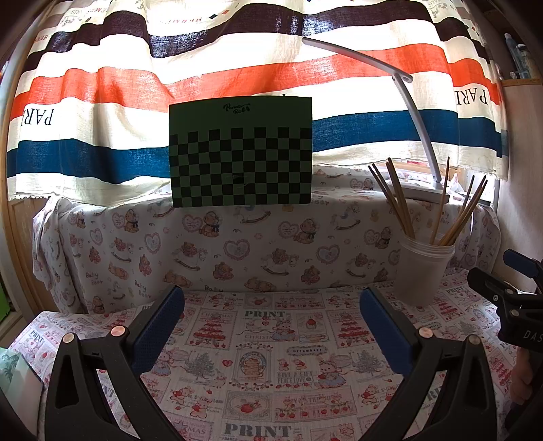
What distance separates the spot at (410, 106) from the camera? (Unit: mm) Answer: roughly 271 mm
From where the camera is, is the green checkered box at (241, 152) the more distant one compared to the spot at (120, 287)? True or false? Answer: false
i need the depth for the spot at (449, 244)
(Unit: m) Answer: roughly 0.226 m
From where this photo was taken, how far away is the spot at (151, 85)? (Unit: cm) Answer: roughly 22.5 cm
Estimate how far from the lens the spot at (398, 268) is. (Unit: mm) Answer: roughly 280 mm
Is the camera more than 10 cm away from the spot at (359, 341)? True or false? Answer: true
